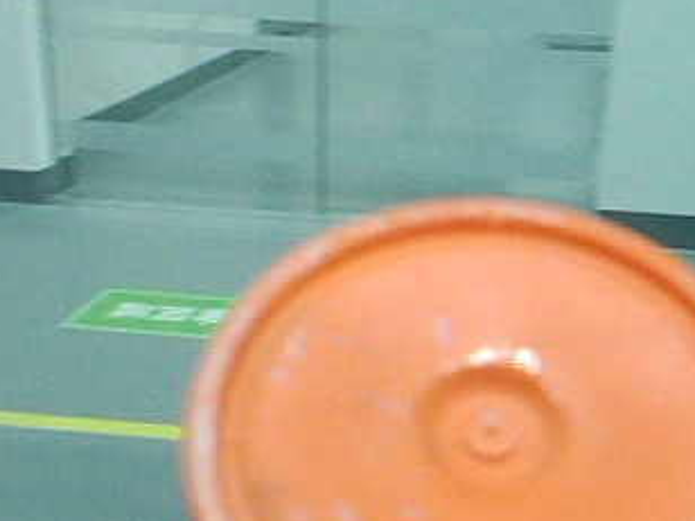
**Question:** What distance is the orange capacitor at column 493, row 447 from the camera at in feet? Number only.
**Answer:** 0.3

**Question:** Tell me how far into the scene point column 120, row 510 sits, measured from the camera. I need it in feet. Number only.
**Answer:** 6.5

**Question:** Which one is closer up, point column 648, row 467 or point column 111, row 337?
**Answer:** point column 648, row 467

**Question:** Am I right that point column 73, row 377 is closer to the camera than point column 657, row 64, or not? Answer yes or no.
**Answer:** yes

